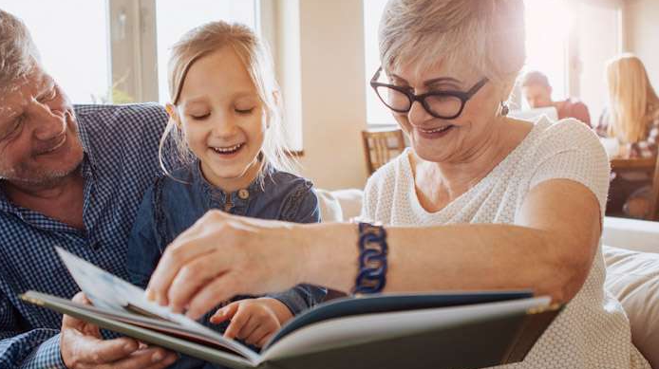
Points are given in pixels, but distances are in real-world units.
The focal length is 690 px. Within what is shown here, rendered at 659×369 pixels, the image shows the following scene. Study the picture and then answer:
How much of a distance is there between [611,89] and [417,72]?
4247 mm

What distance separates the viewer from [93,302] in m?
0.79

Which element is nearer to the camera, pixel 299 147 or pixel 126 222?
pixel 126 222

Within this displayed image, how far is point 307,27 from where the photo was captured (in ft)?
15.8

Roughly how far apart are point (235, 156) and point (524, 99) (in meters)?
5.21

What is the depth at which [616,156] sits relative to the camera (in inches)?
181

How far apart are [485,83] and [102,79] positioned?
3.41 m

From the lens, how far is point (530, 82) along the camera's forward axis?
5.44 m

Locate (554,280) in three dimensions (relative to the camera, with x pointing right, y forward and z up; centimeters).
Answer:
(24, 76, -10)

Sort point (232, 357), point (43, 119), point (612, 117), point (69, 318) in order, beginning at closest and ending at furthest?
1. point (232, 357)
2. point (69, 318)
3. point (43, 119)
4. point (612, 117)

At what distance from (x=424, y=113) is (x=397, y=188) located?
0.23 meters

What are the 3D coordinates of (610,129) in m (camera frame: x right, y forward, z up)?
(1.93, 4.88, 0.38)

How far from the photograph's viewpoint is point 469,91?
103 centimetres

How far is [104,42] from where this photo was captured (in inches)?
159

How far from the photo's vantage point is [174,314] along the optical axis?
2.28ft

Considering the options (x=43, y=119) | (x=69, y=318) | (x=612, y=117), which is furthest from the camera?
(x=612, y=117)

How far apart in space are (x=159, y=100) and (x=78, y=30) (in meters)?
0.61

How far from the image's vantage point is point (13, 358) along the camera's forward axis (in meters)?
1.17

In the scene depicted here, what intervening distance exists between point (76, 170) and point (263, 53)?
45 centimetres

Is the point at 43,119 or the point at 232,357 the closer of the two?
the point at 232,357

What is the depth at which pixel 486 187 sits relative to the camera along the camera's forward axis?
110 cm

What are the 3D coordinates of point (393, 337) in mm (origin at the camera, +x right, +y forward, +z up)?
(57, 615, -136)

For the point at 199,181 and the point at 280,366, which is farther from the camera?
the point at 199,181
